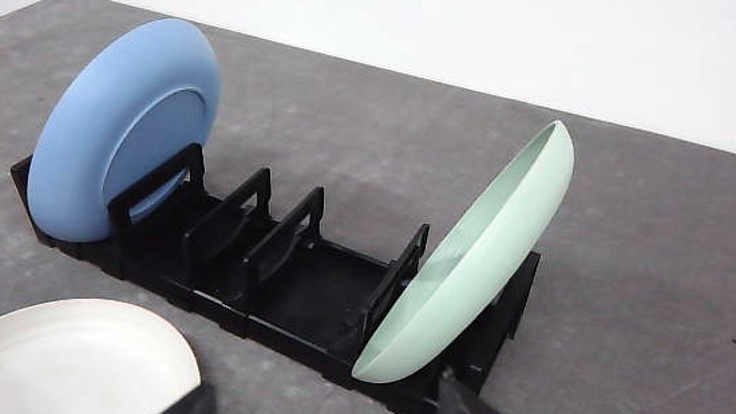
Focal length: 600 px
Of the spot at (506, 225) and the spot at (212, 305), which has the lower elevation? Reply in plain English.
The one that's lower is the spot at (212, 305).

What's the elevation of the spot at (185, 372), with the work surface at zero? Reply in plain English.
Measured up from the work surface, the spot at (185, 372) is at 17 millimeters.

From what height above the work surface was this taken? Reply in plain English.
The lens's height over the work surface is 358 millimeters.

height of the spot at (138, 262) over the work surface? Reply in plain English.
Relative to the work surface, the height of the spot at (138, 262) is 20 millimeters.

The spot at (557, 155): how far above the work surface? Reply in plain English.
Relative to the work surface, the height of the spot at (557, 155) is 184 millimeters.

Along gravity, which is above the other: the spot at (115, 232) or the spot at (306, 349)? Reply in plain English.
The one that's higher is the spot at (115, 232).

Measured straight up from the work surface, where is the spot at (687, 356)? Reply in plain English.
The spot at (687, 356) is 0 millimeters above the work surface.

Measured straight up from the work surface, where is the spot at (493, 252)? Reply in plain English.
Measured up from the work surface, the spot at (493, 252) is at 163 millimeters.

